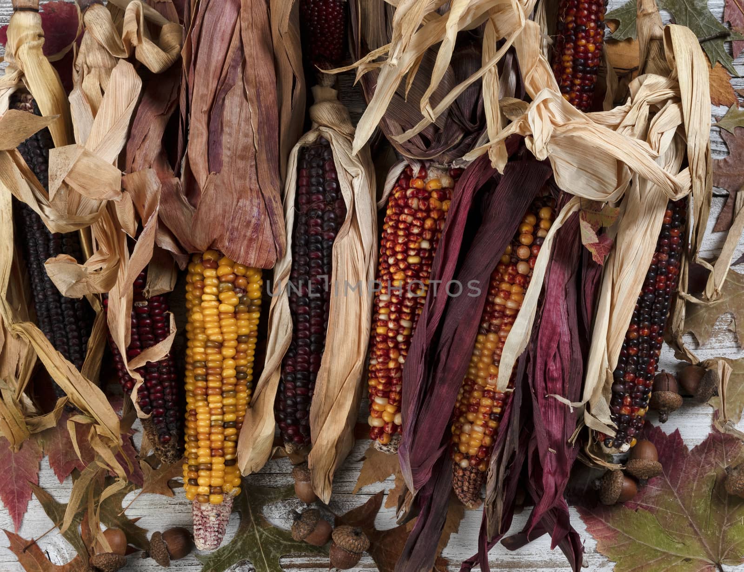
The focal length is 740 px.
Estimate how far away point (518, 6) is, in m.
0.313
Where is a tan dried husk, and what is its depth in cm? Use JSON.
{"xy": [339, 318], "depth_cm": 37.2}
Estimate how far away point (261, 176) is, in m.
0.365
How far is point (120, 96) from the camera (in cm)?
36.2
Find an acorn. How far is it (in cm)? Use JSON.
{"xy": [169, 546], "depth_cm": 41.7}
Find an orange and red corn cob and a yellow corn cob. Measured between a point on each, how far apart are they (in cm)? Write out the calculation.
Orange and red corn cob: pixel (487, 356), depth ≈ 36.4 cm
Yellow corn cob: pixel (219, 377), depth ≈ 37.0 cm
Gap in the image plane ≈ 13.3 cm
Depth gap = 37.0 - 36.4 = 0.6 cm
Total distance = √(gap in the image plane² + depth gap²) = √(13.3² + 0.6²) = 13.3 cm
